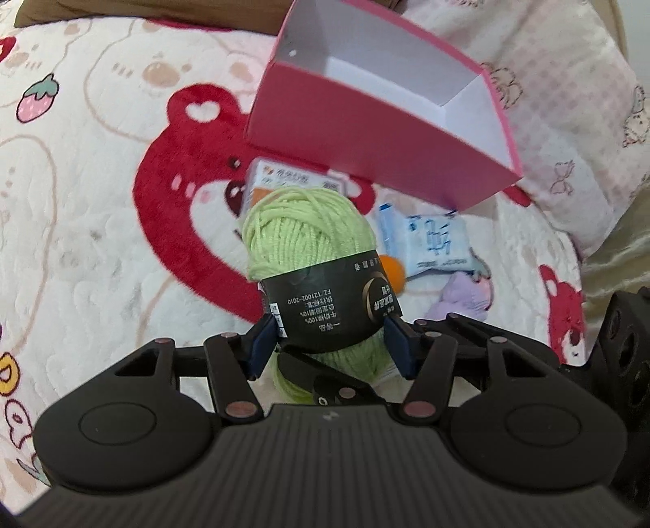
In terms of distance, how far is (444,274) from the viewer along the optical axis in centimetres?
32.6

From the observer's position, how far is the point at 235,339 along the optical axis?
101 mm

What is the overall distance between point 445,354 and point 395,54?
410 mm

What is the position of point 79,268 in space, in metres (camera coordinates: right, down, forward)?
(-0.191, 0.014, 0.174)

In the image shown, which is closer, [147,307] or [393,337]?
[393,337]

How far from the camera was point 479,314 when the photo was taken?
0.941 ft

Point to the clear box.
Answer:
(293, 179)

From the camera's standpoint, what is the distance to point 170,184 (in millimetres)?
229

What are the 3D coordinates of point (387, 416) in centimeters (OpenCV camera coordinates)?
(1.3, 3.6, 5.8)

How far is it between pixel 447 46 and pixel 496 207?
0.813 feet

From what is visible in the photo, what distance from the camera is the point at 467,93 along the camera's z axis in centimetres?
37.9

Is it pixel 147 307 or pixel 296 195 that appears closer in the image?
pixel 296 195

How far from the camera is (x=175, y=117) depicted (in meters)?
0.255

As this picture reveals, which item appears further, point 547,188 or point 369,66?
point 547,188

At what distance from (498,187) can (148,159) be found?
0.362 m

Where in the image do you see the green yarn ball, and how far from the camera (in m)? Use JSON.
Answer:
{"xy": [305, 240], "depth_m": 0.145}

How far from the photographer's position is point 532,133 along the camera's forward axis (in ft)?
1.307

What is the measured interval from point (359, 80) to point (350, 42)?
0.058 m

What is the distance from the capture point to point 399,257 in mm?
291
